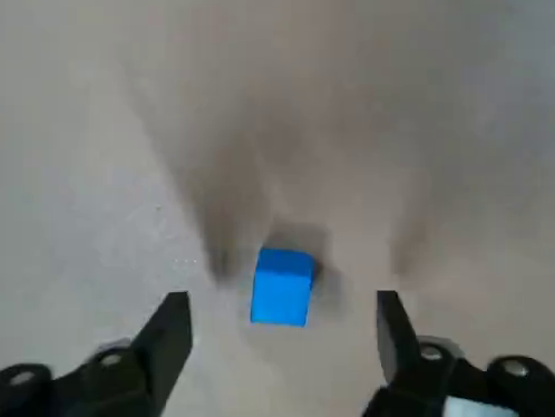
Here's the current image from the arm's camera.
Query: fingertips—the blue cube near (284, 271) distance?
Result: 12 millimeters
